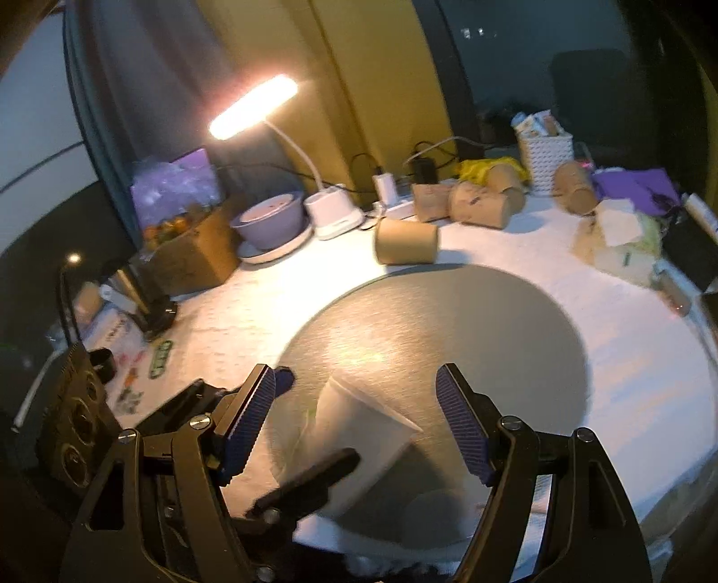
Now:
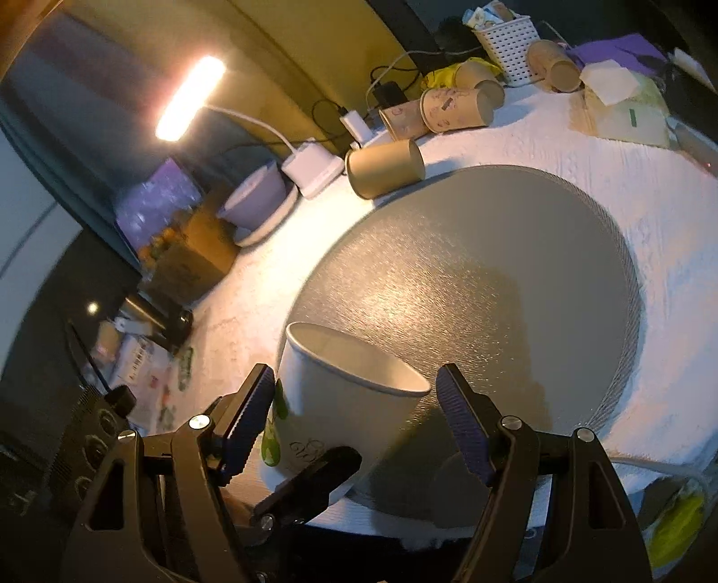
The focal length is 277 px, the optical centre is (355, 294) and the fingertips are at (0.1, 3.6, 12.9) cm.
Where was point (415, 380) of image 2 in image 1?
[405, 420]
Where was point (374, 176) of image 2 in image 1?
[396, 248]
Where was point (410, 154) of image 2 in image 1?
[432, 239]
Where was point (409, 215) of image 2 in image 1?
[415, 292]
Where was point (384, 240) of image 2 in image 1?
[389, 306]
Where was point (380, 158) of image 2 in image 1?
[406, 234]
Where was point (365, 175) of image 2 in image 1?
[388, 244]
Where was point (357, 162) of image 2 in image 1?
[385, 229]
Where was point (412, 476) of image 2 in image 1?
[382, 504]
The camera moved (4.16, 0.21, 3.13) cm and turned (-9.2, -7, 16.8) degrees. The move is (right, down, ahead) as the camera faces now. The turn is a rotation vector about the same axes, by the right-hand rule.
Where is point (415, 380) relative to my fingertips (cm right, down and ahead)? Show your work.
Match in image 1: (405, 420)
Lens distortion: too large to triangulate
Depth by eye ≈ 13.3 cm
Right of the camera ≈ 3.1 cm
Down from the camera ≈ 4.3 cm
From the fingertips = (right, down, depth) - fingertips = (3.1, 4.3, 13.3) - (0.1, 3.6, 12.9) = (3.0, 0.7, 0.4) cm
Between the fingers? maybe
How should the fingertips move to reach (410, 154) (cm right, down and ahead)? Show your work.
Match in image 1: (432, 239)
Lens distortion: too large to triangulate
Depth by eye ≈ 26.5 cm
Right of the camera ≈ 5.9 cm
Down from the camera ≈ -15.1 cm
From the fingertips = (right, down, depth) - fingertips = (5.9, -15.1, 26.5) - (0.1, 3.6, 12.9) = (5.8, -18.7, 13.6) cm
Between the fingers? no
